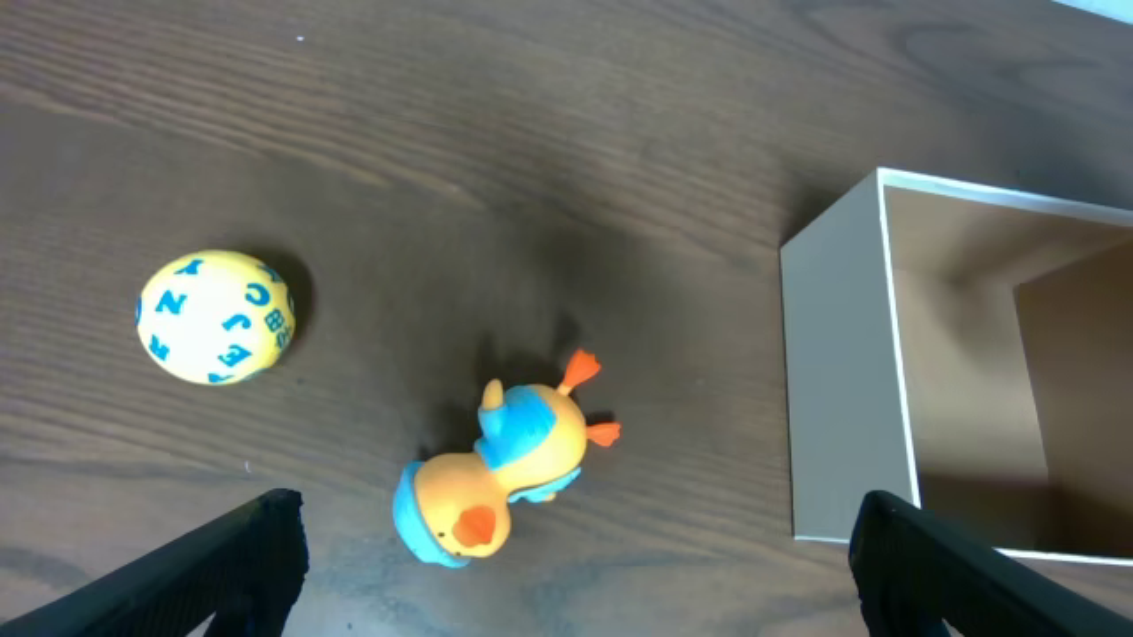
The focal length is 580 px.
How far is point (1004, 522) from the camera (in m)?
0.352
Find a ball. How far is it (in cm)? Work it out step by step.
Pixel: (215, 315)
Edge pixels: (215, 252), (215, 384)
Apparent span = 384 - 252 = 132 px
True span: about 6.2 cm
Distance from the camera = focal length * true span / apparent span = 580 * 6.2 / 132 = 27.2 cm
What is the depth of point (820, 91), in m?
0.443
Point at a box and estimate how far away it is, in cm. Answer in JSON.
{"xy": [958, 282], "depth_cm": 40.3}
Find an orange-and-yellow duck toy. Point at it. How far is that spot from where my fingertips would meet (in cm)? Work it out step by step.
Where the fingertips would meet: at (567, 522), depth: about 9.5 cm
Orange-and-yellow duck toy: at (457, 489), depth: about 25.9 cm
Forward = object depth - fingertip depth = 25.9 - 9.5 = 16.4 cm
Right of the fingertips: about -5.1 cm
Down from the fingertips: about 4.3 cm
Total distance = sqrt(forward^2 + right^2 + down^2) = sqrt(16.4^2 + (-5.1)^2 + 4.3^2) = 17.7 cm
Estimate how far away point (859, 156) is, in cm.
43.0
